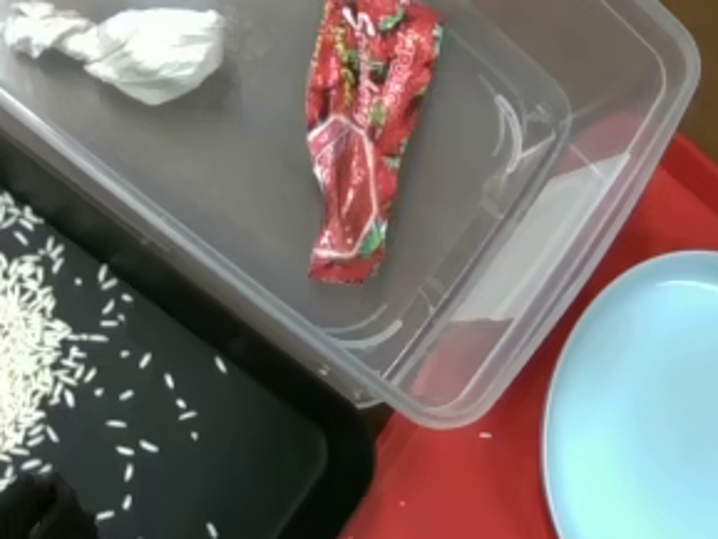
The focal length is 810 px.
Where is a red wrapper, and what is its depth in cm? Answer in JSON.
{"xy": [381, 33], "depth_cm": 36.3}
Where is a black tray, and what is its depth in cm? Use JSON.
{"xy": [269, 478], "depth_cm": 31.8}
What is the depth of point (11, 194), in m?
0.304
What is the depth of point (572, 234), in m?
0.291
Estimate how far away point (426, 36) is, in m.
0.368
